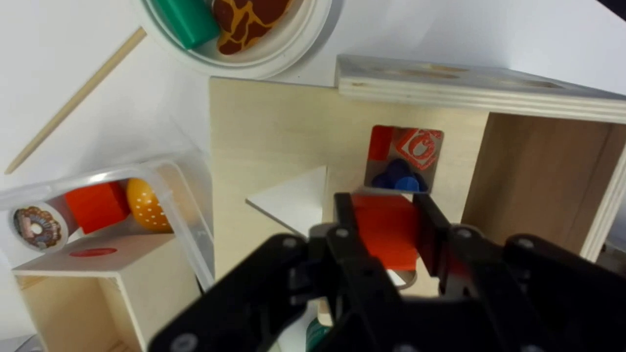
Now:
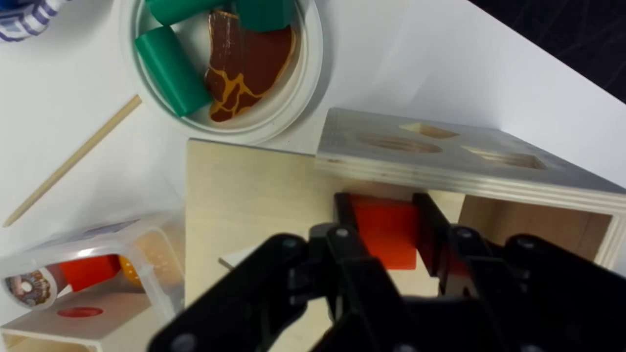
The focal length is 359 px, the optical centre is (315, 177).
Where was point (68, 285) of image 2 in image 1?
[79, 229]
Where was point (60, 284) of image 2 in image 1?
[70, 225]
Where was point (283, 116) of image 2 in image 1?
[294, 47]
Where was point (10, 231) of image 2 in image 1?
[12, 178]
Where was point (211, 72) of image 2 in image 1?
[218, 0]
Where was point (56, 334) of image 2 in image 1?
[73, 270]
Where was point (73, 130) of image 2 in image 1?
[73, 68]
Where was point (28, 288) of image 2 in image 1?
[38, 230]
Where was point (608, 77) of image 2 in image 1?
hidden
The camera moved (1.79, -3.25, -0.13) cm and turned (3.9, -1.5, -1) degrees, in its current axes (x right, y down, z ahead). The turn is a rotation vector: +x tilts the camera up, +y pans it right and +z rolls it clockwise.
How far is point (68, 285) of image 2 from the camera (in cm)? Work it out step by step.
Same point in image 1: (79, 229)
Lens distortion: small
With the camera's turn undone = (79, 229) rotated by (-3.9, 1.5, 1) degrees = (88, 249)
Shift in y = 249 − 285 = -36 px
Pixels from centre = 249 − 177 = 72 px
Depth = (focal length × move down − pixels from centre × move ahead) ÷ shift = (359 × (-3.25) − 72 × (-0.13)) ÷ (-36) = (-1166.75 − (-9.36)) ÷ (-36) = -1157.39 ÷ (-36) = 32.1 cm
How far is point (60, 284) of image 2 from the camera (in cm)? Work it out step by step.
Same point in image 1: (70, 225)
Lens distortion: small
With the camera's turn undone = (70, 225) rotated by (-3.9, 1.5, 1) degrees = (80, 245)
Shift in y = 245 − 284 = -39 px
Pixels from centre = 245 − 177 = 68 px
Depth = (focal length × move down − pixels from centre × move ahead) ÷ shift = (359 × (-3.25) − 68 × (-0.13)) ÷ (-39) = (-1166.75 − (-8.84)) ÷ (-39) = -1157.91 ÷ (-39) = 29.7 cm
